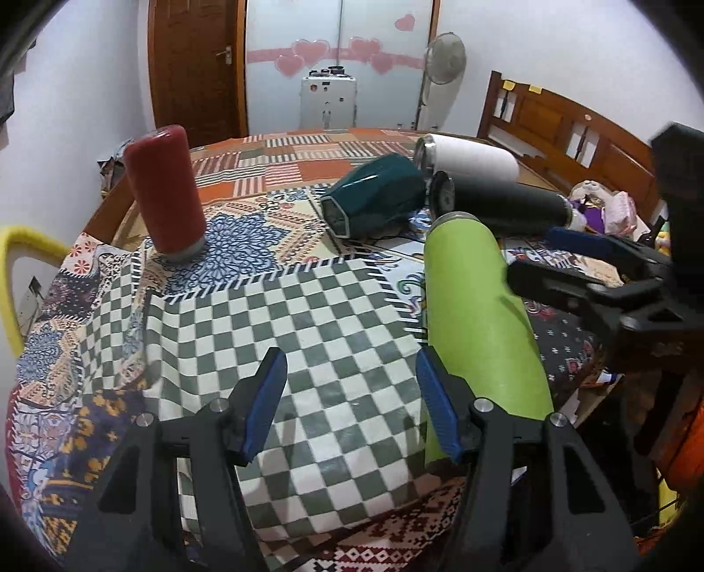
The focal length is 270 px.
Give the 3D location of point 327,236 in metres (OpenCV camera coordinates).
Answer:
(-0.025, -0.045, 0.261)

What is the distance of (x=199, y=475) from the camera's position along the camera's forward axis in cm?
4.5

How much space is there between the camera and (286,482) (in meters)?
0.108

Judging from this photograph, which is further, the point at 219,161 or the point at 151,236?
the point at 219,161

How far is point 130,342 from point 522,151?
1784 millimetres

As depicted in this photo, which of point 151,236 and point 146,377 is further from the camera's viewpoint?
point 151,236

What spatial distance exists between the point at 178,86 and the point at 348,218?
2.716 meters

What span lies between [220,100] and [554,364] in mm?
2798

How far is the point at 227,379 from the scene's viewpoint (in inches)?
5.90

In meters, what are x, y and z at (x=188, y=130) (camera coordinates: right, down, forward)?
(-1.578, -1.458, 1.932)

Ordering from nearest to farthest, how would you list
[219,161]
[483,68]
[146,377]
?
[146,377]
[219,161]
[483,68]

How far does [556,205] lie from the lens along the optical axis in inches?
10.08

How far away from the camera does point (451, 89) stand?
160.7cm

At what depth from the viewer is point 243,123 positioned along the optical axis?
1657 millimetres

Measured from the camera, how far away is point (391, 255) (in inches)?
9.62

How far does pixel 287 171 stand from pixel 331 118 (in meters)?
1.048

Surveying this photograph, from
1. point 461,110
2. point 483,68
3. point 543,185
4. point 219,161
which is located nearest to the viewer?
point 219,161

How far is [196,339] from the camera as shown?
169 mm

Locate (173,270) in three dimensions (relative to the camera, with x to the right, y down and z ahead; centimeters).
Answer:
(-17.3, -1.2, 22.0)

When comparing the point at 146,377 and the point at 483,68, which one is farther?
the point at 483,68

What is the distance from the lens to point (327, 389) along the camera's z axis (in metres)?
0.151

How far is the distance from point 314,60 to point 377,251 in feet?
6.745

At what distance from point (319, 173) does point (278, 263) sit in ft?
2.155
